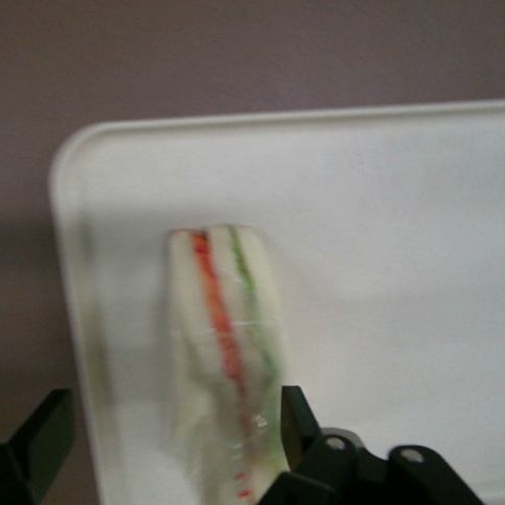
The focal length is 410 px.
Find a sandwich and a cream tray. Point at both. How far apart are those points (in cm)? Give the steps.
Sandwich: at (224, 348), depth ~ 19.2 cm
Cream tray: at (423, 264), depth ~ 24.6 cm
Difference in the image plane ~ 12.5 cm
Depth difference = 24.6 - 19.2 = 5.4 cm
Total distance = sqrt(difference in the image plane**2 + depth difference**2) = sqrt(12.5**2 + 5.4**2) = 13.6 cm
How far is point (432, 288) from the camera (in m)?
0.25
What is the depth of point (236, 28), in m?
0.22
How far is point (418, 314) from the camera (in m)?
0.25
